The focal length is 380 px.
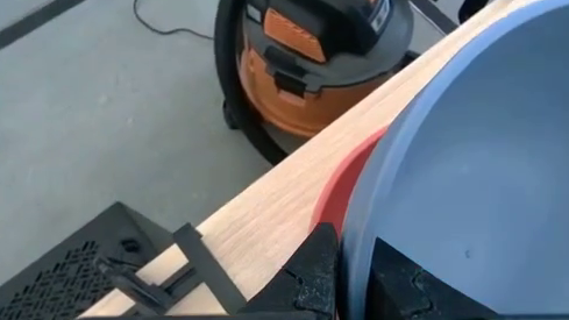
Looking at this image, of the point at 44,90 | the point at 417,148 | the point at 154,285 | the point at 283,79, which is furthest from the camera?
the point at 44,90

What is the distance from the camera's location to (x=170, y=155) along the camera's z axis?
4.314 feet

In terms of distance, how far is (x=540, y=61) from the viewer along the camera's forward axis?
11.1 cm

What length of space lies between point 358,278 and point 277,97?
3.178 ft

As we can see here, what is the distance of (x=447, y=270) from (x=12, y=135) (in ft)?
5.177

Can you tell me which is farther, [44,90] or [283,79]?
[44,90]

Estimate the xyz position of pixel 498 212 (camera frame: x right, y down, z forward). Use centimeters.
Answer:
(7.8, 1.9, 13.2)

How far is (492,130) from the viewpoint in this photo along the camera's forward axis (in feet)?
0.407

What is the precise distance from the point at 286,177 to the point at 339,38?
2.369 ft

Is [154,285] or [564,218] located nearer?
[564,218]

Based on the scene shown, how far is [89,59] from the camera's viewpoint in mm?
1463

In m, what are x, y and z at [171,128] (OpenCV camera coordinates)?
(-0.394, -0.109, 1.353)

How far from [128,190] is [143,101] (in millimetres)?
334

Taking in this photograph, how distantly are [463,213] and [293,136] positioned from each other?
3.406 feet

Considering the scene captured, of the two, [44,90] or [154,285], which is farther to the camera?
[44,90]

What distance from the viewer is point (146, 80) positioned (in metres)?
1.426

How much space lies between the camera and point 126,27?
1.520 m

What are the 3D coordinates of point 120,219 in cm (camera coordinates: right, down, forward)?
(-26.5, 9.7, 62.2)

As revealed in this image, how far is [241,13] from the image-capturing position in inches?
38.93

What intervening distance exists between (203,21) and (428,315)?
1610mm

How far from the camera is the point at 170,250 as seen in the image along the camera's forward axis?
14.03 inches

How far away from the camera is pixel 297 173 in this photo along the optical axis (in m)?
0.240

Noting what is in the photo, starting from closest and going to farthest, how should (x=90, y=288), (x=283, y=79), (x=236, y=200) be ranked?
(x=236, y=200) < (x=90, y=288) < (x=283, y=79)
